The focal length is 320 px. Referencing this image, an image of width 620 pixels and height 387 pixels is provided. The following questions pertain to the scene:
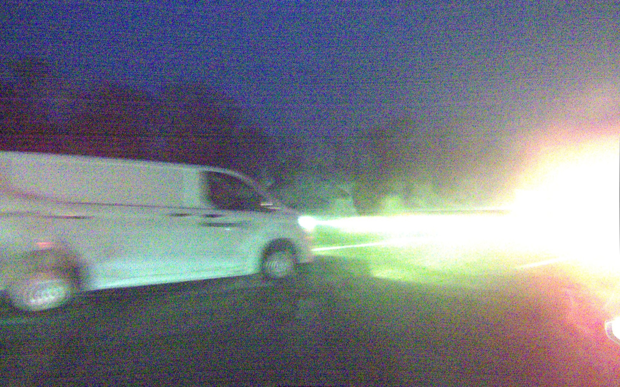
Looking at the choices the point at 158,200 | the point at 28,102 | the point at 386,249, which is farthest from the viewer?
the point at 28,102

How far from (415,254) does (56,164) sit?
23.8 ft

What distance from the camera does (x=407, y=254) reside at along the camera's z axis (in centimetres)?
801

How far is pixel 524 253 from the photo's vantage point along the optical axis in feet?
27.3

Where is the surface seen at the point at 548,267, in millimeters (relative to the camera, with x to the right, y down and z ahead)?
(5015, 1462, 6747)

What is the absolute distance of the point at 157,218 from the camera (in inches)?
176

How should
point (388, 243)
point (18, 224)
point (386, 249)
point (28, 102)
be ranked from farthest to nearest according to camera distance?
point (28, 102)
point (388, 243)
point (386, 249)
point (18, 224)

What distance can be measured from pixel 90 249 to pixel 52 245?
39cm

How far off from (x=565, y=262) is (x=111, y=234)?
9063mm

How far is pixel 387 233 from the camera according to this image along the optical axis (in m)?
11.4

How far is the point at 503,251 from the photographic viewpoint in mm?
8629

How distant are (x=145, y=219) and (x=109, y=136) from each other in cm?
3372

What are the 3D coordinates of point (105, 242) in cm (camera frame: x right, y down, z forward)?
(-266, 57, 409)

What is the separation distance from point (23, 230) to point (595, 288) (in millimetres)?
8280

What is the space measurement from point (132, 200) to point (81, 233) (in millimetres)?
693

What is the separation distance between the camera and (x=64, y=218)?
12.8ft

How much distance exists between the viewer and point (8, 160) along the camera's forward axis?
3733mm

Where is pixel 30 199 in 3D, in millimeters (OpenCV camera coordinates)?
(-3404, 45, 3840)

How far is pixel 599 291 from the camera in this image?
16.8ft

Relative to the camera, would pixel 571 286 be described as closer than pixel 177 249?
No

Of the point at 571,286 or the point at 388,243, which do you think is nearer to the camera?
the point at 571,286

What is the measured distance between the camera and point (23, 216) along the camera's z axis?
145 inches

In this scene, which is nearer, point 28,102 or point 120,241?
point 120,241
